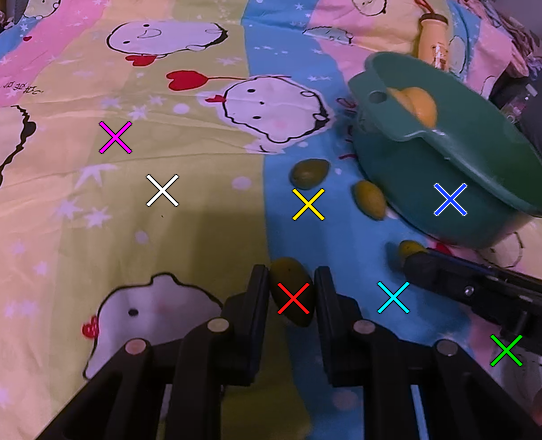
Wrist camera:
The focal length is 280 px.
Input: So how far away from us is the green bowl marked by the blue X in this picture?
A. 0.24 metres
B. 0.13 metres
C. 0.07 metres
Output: B
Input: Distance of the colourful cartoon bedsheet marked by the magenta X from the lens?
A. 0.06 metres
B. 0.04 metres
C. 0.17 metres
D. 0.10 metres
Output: C
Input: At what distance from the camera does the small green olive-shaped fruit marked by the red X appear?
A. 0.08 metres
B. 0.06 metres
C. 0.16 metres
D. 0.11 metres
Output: D
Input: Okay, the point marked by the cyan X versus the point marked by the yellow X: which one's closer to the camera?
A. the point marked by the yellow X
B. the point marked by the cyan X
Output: B
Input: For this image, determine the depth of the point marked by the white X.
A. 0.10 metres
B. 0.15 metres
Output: B
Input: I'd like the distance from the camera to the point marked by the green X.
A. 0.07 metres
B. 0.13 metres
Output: B
